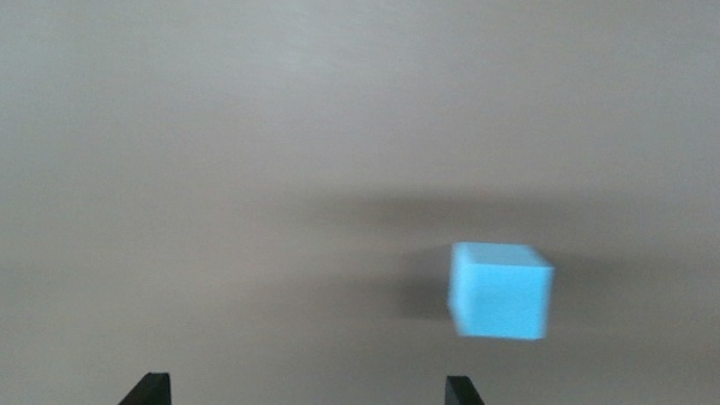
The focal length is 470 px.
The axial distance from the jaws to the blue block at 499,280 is 18.6cm.
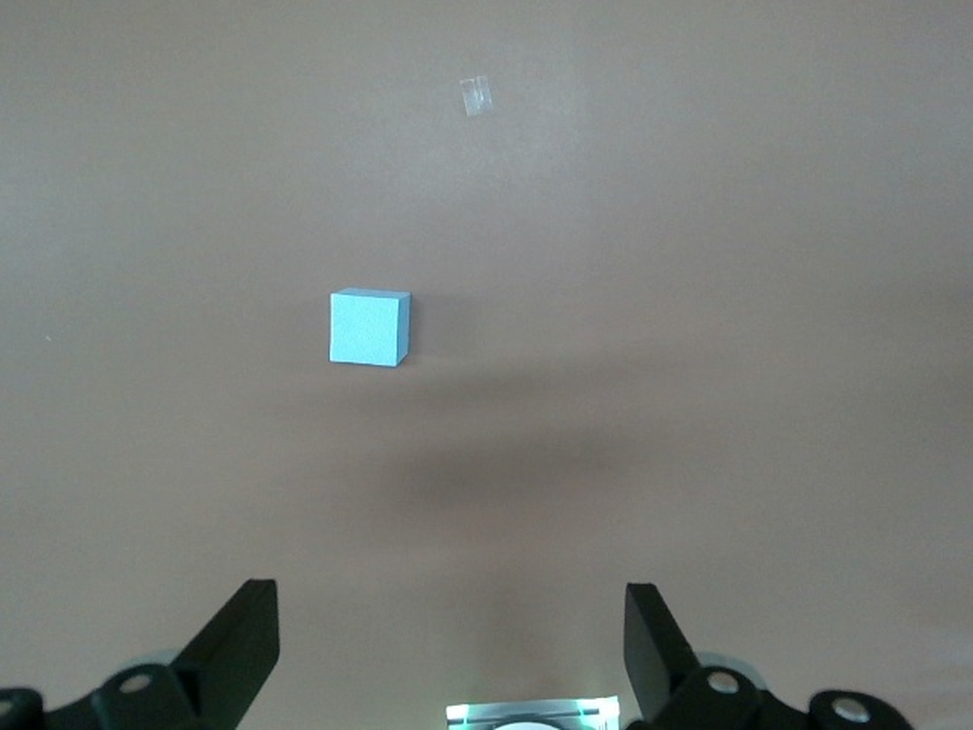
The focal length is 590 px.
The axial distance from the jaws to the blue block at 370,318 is 35.2cm.
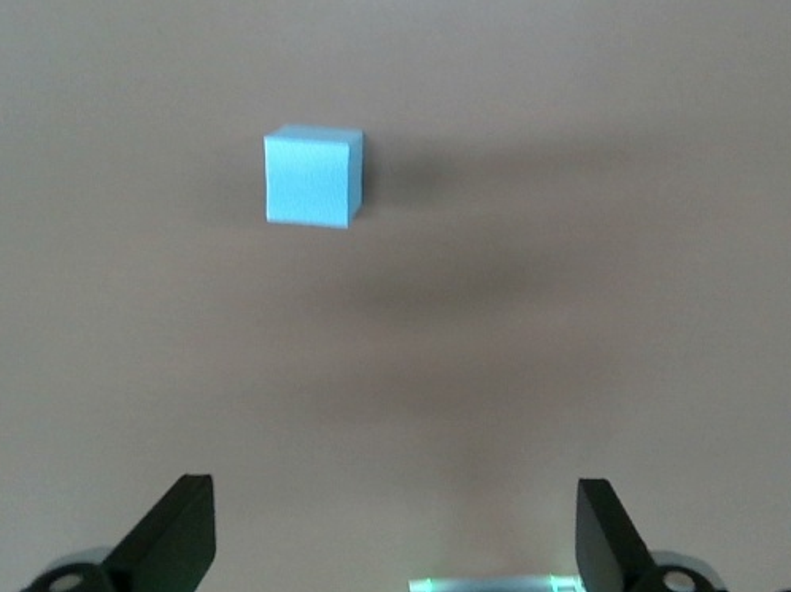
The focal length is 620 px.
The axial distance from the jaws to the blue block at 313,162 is 27.2cm.
